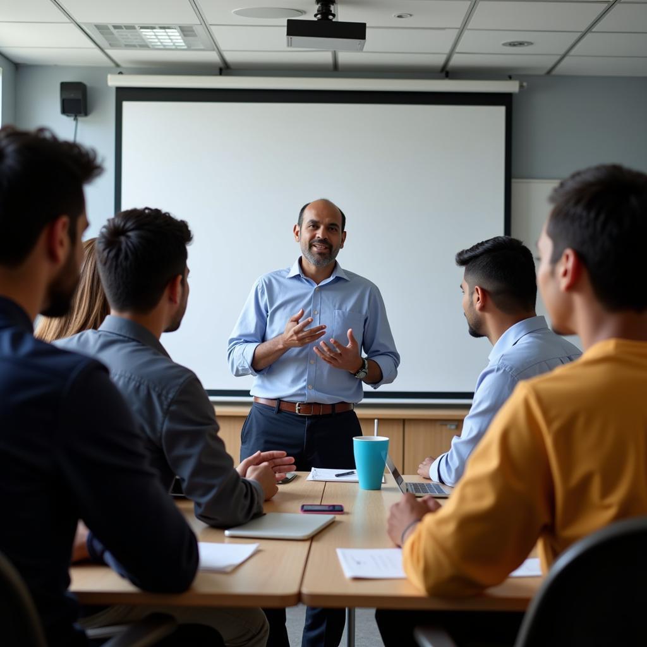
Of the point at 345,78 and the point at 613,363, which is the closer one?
the point at 613,363

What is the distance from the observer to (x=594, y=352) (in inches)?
44.3

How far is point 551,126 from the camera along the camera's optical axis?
4.86 metres

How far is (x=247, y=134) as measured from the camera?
477cm

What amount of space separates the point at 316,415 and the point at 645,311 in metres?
2.09

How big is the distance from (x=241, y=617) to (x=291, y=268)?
206cm

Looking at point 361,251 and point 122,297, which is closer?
point 122,297

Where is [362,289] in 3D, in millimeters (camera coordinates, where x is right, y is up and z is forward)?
(182, 156, 3416)

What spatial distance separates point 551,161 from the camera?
486 cm

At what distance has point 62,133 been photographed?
192 inches

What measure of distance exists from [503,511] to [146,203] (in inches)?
162

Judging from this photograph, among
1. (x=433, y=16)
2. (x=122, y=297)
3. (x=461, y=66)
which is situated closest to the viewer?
(x=122, y=297)

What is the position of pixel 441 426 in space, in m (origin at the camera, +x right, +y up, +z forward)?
(0.71, -0.61, 4.43)

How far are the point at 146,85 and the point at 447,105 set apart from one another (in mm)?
1920

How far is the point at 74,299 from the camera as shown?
218 cm

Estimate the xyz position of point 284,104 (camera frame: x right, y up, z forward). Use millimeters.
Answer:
(-249, 1404, 4746)

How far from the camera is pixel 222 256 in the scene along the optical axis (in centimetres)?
479

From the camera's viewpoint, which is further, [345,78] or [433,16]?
[345,78]

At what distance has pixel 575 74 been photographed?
4.86m

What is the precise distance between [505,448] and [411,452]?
133 inches

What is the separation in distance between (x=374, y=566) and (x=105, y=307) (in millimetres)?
1203

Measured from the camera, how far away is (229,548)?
1.47 m

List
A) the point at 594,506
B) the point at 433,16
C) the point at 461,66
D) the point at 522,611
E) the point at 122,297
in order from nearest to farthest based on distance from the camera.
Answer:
the point at 594,506 → the point at 522,611 → the point at 122,297 → the point at 433,16 → the point at 461,66
